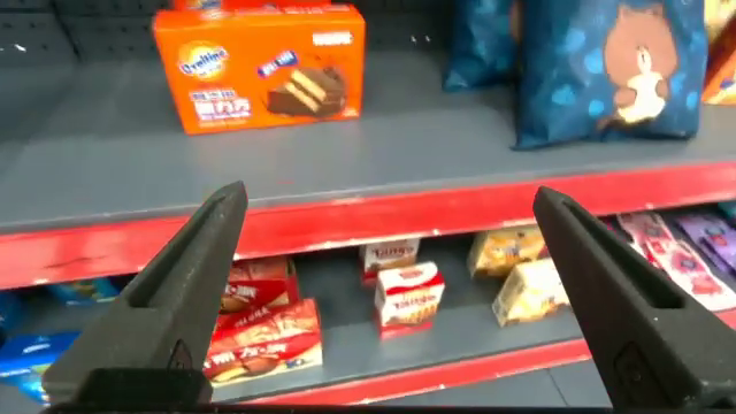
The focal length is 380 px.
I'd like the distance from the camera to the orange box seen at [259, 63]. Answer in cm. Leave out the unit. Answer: 34
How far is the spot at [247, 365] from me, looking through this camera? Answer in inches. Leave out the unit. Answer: 23
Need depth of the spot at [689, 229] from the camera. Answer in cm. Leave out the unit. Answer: 86
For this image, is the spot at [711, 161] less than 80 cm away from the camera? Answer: yep
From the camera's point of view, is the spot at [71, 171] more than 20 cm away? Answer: yep
